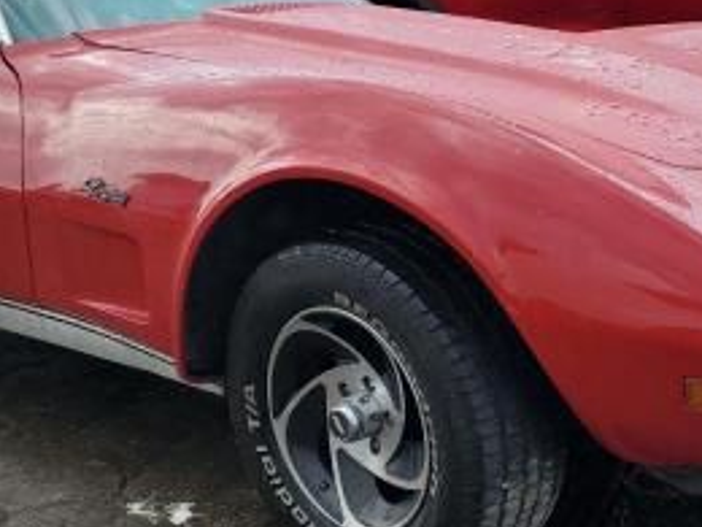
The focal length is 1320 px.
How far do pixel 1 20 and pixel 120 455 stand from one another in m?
1.17

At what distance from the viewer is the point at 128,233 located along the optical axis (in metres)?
2.96

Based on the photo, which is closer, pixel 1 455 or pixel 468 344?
pixel 468 344

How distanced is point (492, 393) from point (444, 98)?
0.57 metres

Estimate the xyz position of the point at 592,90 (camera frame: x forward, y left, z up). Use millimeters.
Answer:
(2653, -485, 346)

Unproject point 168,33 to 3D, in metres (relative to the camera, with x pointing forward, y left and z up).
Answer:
(3.28, 0.45, 0.56)

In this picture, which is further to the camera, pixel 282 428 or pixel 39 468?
pixel 39 468

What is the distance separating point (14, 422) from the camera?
3778mm

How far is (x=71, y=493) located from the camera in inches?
130

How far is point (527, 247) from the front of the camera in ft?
7.42

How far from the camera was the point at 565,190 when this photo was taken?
2.25 metres

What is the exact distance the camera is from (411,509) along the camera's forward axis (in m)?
2.60

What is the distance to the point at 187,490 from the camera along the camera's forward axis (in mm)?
3281

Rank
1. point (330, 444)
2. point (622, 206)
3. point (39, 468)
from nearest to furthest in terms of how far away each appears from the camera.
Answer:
point (622, 206)
point (330, 444)
point (39, 468)

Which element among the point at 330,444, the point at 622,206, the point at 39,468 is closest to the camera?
the point at 622,206

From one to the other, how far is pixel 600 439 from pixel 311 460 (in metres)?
0.75

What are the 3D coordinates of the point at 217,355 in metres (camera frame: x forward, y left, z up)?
(2.93, 0.29, -0.20)

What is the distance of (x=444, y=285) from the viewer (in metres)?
2.47

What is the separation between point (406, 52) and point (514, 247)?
0.81 metres

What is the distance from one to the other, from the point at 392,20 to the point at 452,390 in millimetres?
1330

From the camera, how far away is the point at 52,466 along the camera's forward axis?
11.4 feet

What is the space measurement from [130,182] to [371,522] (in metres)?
0.91

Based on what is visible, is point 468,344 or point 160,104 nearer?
point 468,344
